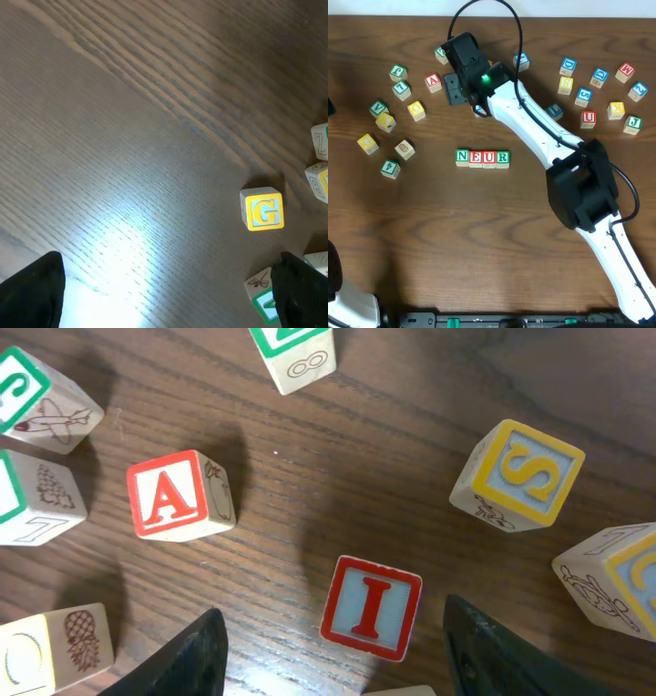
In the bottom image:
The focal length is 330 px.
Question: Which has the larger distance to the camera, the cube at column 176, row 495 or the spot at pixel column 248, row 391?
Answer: The spot at pixel column 248, row 391

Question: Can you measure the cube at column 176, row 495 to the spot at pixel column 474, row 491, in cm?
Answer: 10.8 cm

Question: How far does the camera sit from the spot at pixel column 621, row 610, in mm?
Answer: 110 mm

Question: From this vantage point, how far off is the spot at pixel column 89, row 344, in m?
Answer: 0.174 m

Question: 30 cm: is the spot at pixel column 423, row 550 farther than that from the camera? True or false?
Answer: False

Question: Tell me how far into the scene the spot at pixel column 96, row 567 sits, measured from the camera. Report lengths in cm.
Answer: 15.5 cm

